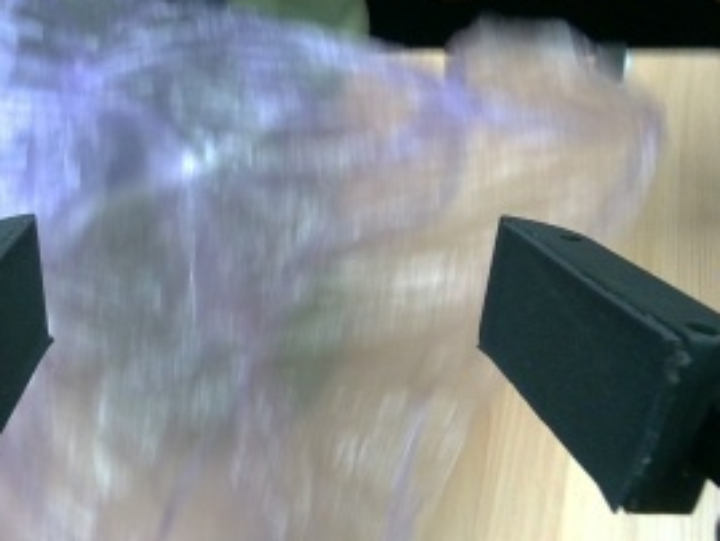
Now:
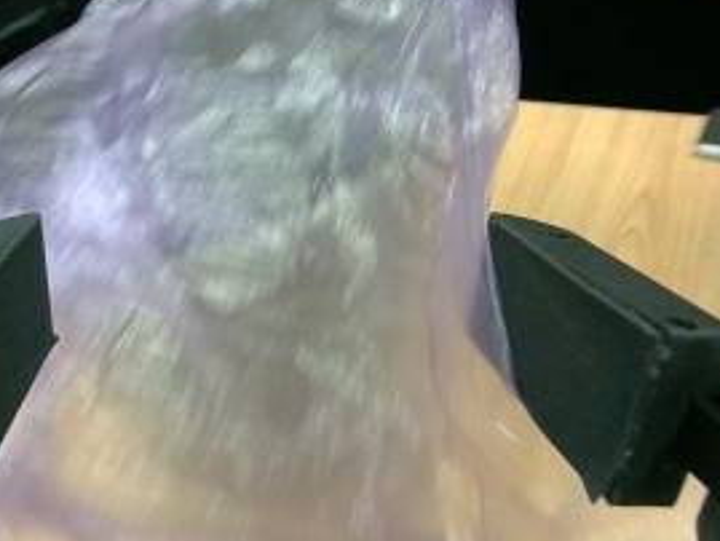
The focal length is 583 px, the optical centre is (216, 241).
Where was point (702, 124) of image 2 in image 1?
[592, 60]
